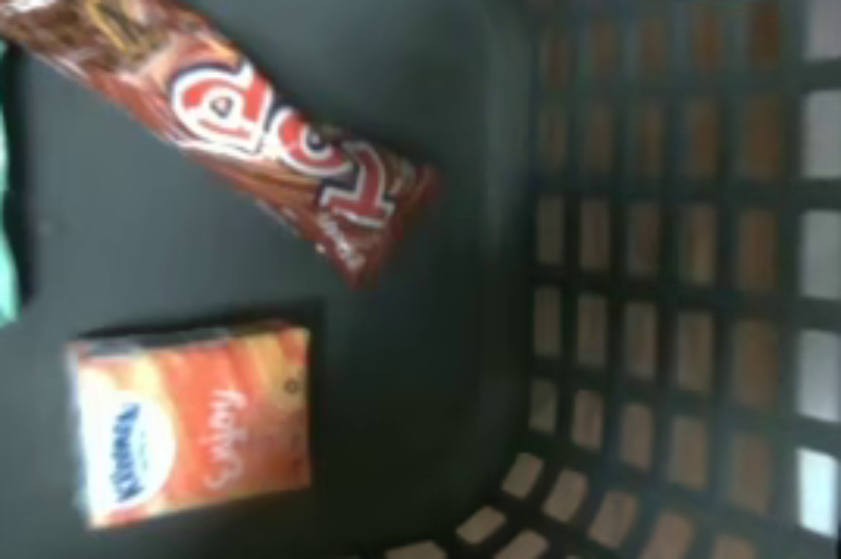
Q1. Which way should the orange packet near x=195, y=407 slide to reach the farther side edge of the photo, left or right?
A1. right

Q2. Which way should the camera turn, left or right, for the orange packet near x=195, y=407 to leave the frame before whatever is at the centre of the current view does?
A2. right

